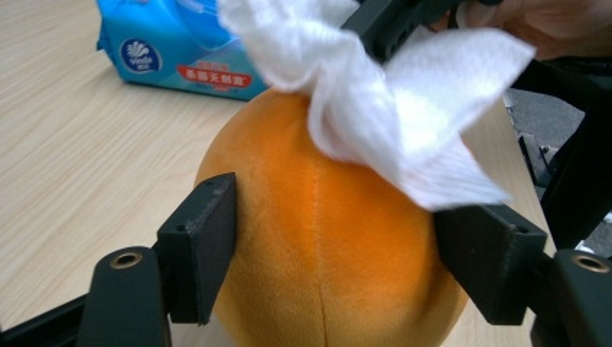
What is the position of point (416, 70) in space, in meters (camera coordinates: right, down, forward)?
(0.036, -0.034, 0.103)

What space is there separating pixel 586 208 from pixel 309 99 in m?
0.47

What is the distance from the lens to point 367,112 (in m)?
0.09

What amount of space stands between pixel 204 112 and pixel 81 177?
9.9cm

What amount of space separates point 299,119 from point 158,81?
22.7 centimetres

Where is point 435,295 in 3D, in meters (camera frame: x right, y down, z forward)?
(0.035, 0.033, 0.084)

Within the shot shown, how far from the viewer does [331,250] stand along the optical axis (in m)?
0.08

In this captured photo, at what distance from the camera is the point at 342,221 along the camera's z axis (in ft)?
0.26

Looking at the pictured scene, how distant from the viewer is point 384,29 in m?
0.10

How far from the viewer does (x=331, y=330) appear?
75mm

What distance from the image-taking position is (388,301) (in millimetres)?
77

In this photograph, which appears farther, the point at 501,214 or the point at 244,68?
the point at 244,68

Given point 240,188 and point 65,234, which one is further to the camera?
point 65,234

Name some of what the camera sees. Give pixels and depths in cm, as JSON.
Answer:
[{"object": "orange plush ball", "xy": [324, 239], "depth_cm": 7.6}, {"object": "white wipe", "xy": [376, 93], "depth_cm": 8.7}]

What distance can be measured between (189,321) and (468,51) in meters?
0.11

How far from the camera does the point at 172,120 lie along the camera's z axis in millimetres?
249

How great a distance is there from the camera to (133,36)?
24.2 cm

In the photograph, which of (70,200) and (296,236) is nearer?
(296,236)
